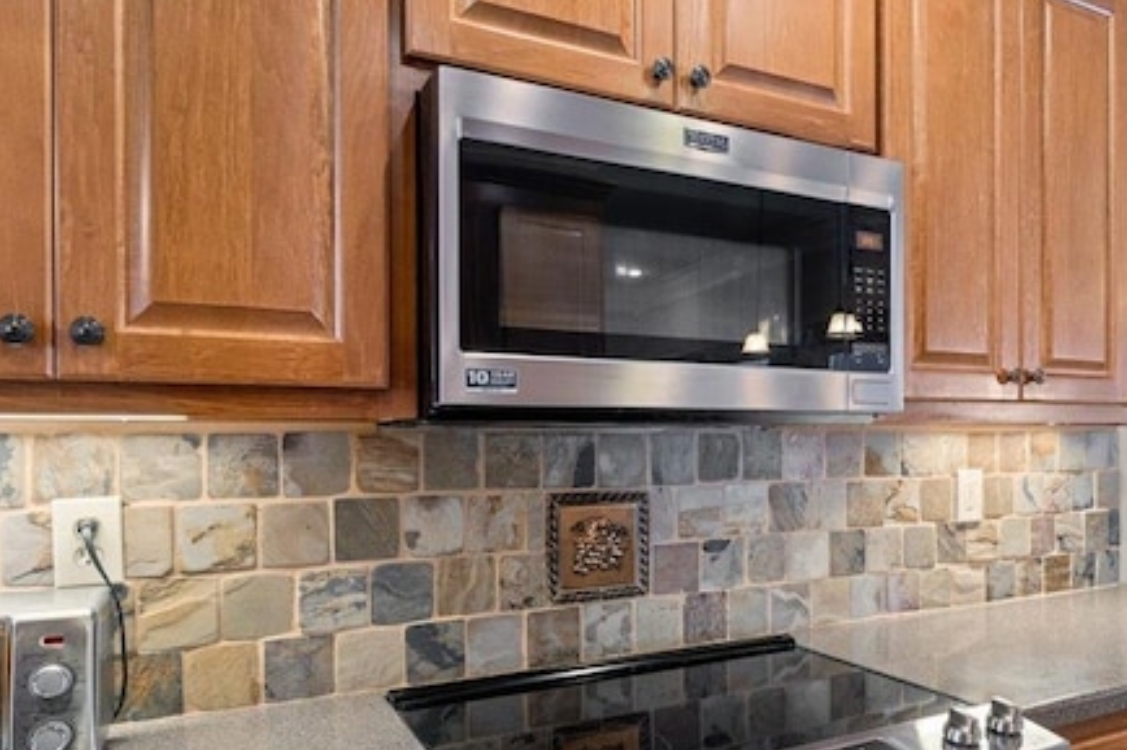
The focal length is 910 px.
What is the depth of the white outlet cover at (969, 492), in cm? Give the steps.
Edge pixels: (969, 468), (969, 524)
Real span ≈ 12.9 cm
Apparent span = 524 − 468 = 56 px
Distance from the camera = focal length × real span ÷ apparent span = 910 × 12.9 ÷ 56 = 209.6 cm
